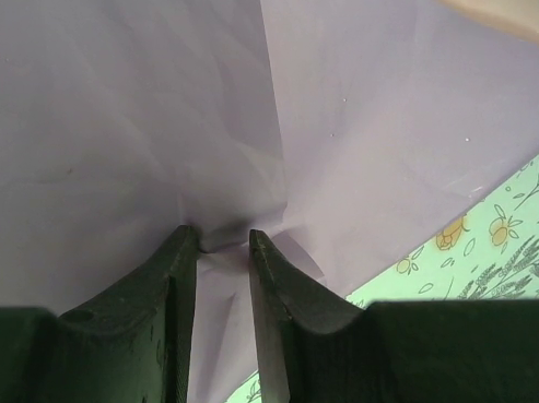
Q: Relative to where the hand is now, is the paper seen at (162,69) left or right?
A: Left.
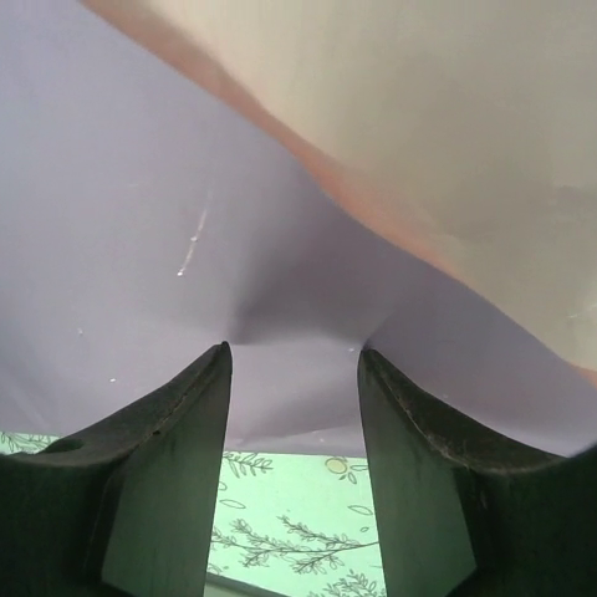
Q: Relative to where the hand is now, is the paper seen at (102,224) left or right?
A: Left.
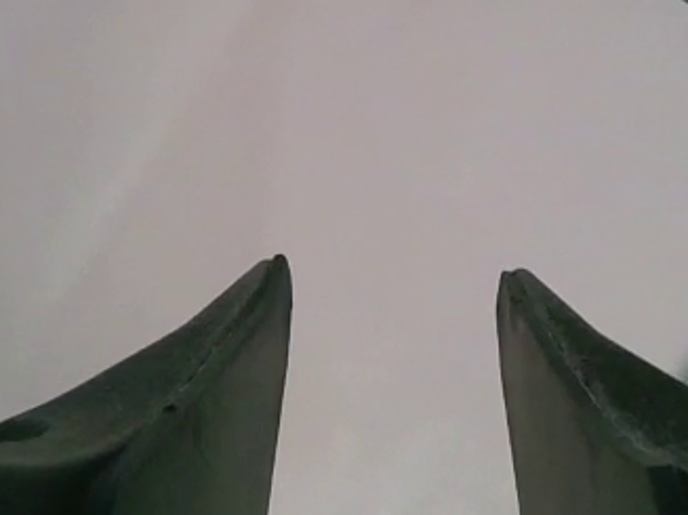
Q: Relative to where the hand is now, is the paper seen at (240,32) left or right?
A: Left.
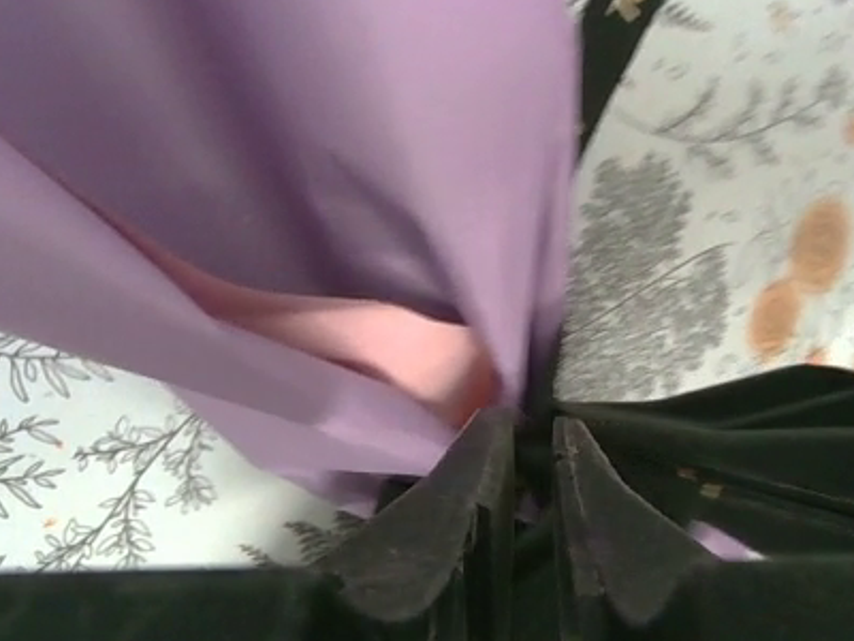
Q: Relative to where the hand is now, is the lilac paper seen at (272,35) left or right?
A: Left.
